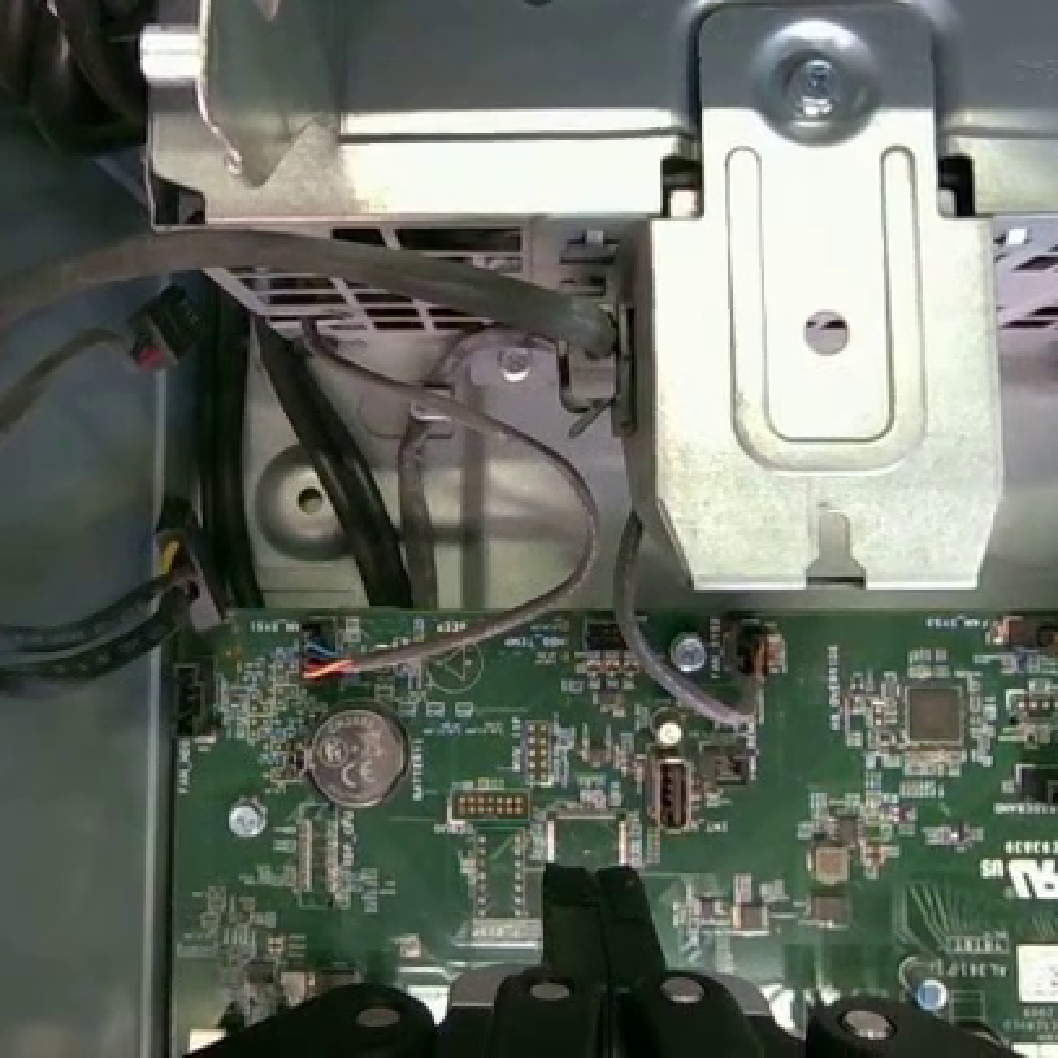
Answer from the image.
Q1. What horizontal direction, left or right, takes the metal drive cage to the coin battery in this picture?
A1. left

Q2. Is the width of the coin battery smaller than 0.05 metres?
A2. yes

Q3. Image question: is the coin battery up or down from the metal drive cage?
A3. down

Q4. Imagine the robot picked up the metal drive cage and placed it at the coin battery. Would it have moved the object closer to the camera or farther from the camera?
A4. farther

